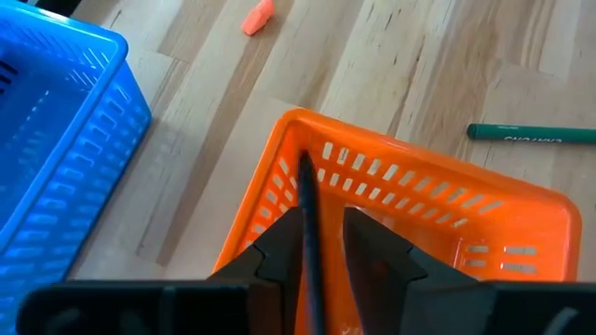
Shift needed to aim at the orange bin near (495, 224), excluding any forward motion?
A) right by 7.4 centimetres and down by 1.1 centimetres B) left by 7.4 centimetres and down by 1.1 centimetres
A
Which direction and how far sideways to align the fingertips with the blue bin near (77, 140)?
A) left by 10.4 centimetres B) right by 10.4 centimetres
A
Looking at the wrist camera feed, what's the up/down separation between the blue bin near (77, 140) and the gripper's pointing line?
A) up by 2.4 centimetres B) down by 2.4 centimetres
A
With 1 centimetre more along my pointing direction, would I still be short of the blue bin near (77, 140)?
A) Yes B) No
A
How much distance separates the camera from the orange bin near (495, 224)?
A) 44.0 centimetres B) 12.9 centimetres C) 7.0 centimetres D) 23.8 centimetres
B
